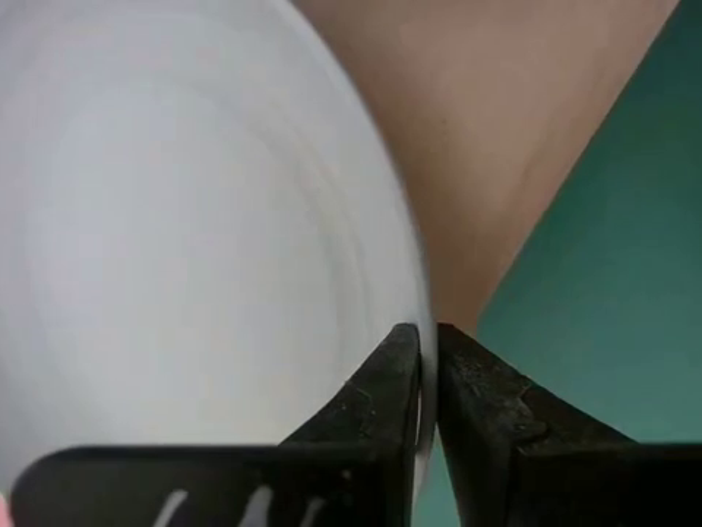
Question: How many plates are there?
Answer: There is one plate.

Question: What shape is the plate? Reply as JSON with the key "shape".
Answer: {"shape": "round"}

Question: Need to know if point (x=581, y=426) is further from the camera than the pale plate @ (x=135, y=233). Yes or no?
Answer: No

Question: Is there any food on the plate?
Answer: No, the plate is empty.

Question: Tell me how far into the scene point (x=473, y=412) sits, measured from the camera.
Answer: Estimated at 0.072 meters.

